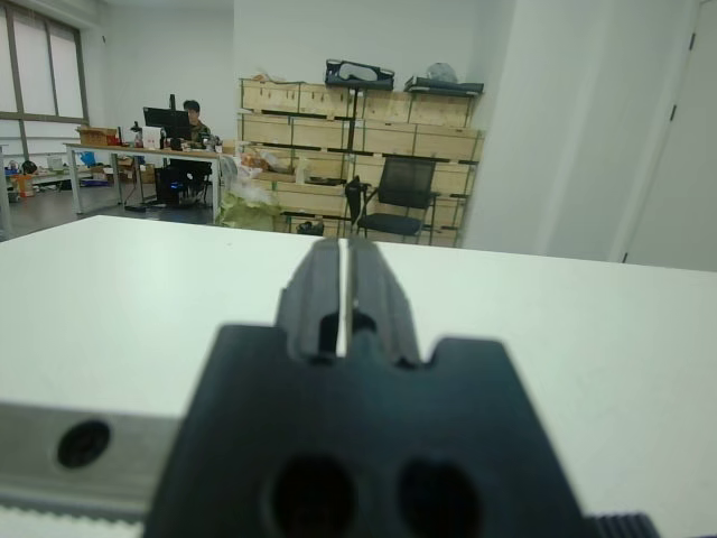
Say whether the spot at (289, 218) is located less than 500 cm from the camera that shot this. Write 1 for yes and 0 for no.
1
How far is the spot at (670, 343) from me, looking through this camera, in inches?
13.3 in
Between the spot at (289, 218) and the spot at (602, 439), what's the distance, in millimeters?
2240 mm
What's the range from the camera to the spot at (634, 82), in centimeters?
170.1 cm
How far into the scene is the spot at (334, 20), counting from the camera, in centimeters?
257.9 cm
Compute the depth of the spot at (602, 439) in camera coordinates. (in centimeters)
21.6 cm
